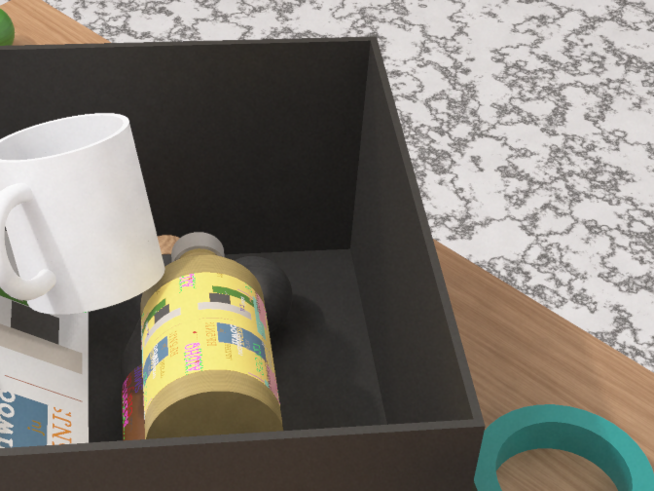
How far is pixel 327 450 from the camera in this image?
587 millimetres

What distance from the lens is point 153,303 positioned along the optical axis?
70.8 cm

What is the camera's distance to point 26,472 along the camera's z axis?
0.572m

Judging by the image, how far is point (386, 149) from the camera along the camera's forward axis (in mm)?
768

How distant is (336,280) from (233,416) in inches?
10.14

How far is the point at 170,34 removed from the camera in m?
2.586

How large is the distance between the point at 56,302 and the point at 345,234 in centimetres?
26.9

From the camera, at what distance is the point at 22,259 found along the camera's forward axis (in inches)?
27.09

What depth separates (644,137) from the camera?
7.986 ft

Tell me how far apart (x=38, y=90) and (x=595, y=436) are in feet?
1.250

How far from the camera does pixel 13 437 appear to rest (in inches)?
27.02

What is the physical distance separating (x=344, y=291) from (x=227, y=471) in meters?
0.311

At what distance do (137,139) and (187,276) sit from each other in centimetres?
15.3

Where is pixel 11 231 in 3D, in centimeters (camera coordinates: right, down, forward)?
(-15.9, -0.7, 68.6)

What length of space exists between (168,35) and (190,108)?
180.3 cm

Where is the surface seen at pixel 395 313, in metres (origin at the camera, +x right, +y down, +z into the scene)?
(0.038, 0.038, 0.764)

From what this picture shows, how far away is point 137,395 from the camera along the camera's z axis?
74.3 centimetres

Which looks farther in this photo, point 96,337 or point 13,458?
point 96,337

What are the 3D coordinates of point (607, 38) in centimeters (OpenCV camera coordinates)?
(54.8, -40.4, 266.5)
